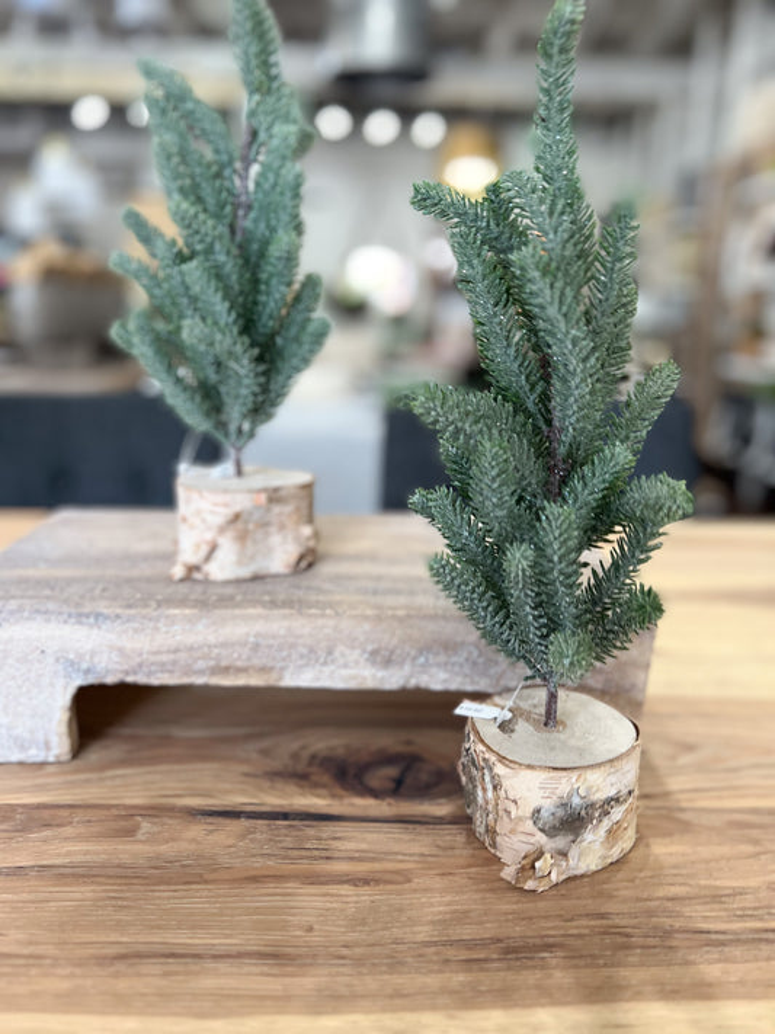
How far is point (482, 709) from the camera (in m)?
0.55
